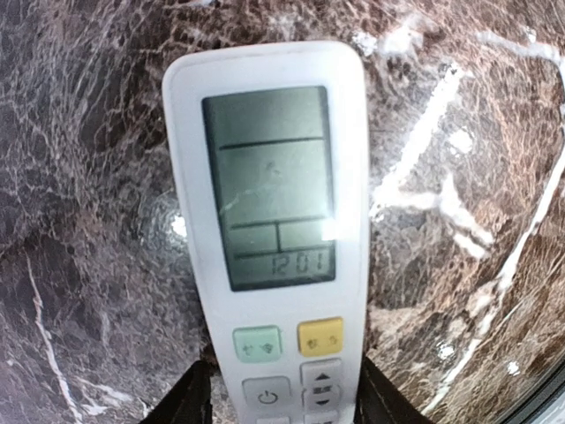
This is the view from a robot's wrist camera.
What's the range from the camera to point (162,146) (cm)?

7.0 centimetres

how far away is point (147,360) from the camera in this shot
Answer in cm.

9.5 centimetres

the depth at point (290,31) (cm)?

6.1 centimetres

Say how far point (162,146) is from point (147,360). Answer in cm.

7.7 centimetres

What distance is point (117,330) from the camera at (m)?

0.091 metres

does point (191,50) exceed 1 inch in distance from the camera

yes

